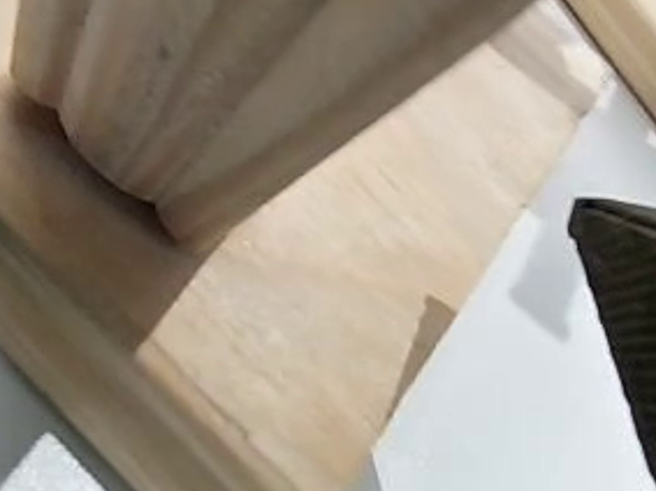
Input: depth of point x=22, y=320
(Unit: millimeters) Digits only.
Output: 95
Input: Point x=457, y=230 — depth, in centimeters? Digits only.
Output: 12.9
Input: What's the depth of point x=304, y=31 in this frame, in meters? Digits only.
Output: 0.061
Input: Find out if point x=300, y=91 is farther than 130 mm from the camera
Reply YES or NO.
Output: NO
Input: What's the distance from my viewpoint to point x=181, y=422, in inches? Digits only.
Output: 3.5
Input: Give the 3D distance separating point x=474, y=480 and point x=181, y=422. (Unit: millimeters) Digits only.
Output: 64
